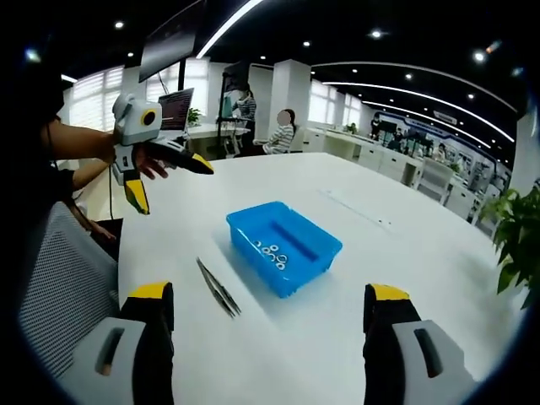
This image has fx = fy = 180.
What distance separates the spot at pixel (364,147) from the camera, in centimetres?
233.3 centimetres.

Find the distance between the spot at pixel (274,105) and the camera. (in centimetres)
394.1 centimetres.

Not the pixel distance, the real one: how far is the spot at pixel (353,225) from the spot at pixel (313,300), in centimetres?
24.5 centimetres.

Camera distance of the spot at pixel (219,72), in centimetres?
326.6 centimetres.

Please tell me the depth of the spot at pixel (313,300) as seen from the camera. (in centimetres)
22.5 centimetres.

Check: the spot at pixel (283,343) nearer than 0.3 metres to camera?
Yes.

